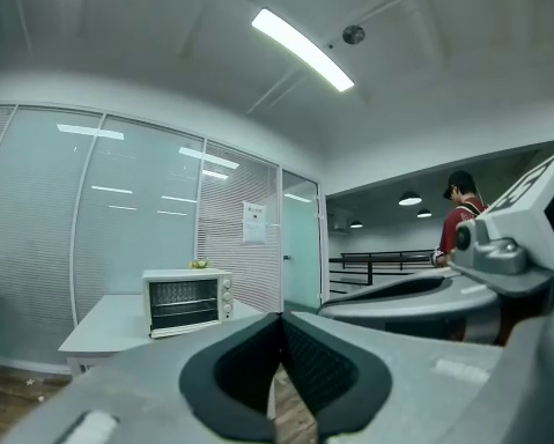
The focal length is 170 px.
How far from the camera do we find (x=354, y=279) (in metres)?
2.888

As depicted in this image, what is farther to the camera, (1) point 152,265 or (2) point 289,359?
(1) point 152,265

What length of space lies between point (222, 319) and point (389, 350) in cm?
90.0

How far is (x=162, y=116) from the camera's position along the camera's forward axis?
1504mm

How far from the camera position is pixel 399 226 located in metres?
3.889

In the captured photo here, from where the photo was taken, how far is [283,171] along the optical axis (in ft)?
8.347

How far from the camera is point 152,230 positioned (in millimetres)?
1366

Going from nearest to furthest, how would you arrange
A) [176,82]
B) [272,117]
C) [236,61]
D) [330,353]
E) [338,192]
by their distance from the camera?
[330,353]
[176,82]
[236,61]
[272,117]
[338,192]

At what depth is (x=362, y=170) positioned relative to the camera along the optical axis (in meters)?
2.539

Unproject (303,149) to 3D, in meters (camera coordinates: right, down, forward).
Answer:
(0.461, -1.249, 2.874)

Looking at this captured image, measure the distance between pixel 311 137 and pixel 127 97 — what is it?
287.6 cm

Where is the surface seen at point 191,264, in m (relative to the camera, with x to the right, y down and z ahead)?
(-0.734, 0.364, 1.386)

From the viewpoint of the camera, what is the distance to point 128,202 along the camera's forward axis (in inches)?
49.61

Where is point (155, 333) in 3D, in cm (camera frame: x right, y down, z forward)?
(-50.2, 46.5, 56.2)

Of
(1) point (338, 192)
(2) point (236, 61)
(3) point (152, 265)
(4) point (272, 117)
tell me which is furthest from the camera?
(1) point (338, 192)

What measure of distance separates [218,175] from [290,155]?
129.3cm

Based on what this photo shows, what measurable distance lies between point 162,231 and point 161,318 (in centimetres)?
102.6

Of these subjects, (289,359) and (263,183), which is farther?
(263,183)

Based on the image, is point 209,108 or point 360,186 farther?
point 360,186

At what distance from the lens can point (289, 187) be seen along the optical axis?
262.6 cm

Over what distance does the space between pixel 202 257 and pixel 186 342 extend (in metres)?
1.734

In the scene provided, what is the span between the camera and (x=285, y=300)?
2.291m
